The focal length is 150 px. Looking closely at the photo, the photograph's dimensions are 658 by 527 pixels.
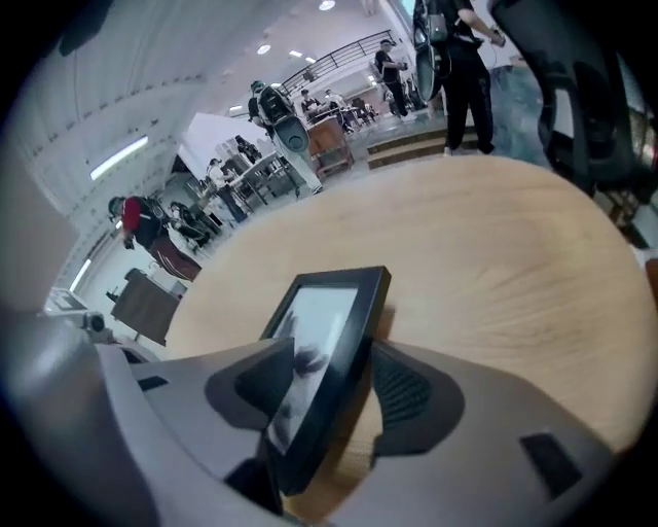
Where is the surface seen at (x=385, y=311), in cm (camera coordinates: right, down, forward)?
(4.6, 4.1, 12.7)

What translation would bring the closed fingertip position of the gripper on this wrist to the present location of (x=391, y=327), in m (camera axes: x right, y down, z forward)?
(0.055, -0.001, 0.009)

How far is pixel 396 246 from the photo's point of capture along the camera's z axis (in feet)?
0.543

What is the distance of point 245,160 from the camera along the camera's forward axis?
10.228ft

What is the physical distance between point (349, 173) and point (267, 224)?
190.9 centimetres

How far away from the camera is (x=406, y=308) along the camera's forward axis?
0.120 m

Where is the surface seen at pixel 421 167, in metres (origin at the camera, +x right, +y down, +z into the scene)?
(0.181, -0.196, 0.259)

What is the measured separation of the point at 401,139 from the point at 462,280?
2.204 m

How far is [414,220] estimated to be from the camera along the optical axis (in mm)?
177

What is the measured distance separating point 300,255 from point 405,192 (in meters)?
0.194

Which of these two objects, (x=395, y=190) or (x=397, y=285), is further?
(x=395, y=190)

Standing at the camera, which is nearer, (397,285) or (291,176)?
(397,285)

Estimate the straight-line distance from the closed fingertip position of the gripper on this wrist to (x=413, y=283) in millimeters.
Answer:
92

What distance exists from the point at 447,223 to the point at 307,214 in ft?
0.850

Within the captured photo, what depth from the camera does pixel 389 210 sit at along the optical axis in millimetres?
211

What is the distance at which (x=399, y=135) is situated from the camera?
5.178 feet

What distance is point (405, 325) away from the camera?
112 mm

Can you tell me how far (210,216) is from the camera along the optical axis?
324.4cm

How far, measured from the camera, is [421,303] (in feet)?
0.384

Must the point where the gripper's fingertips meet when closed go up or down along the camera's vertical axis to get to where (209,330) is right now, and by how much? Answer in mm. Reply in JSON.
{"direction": "down", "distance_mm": 65}

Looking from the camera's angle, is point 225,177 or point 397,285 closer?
point 397,285

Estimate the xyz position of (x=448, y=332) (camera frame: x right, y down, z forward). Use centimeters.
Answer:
(8.6, 5.1, 9.2)

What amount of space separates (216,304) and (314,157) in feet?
8.231

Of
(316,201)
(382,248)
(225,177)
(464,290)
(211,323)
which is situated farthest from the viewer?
(225,177)

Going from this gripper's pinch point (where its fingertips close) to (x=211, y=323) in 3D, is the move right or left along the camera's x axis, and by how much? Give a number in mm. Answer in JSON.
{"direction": "left", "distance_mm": 212}

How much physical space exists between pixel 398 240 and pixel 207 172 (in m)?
3.865

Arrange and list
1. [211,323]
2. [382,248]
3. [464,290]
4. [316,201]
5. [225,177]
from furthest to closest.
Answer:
[225,177], [316,201], [211,323], [382,248], [464,290]
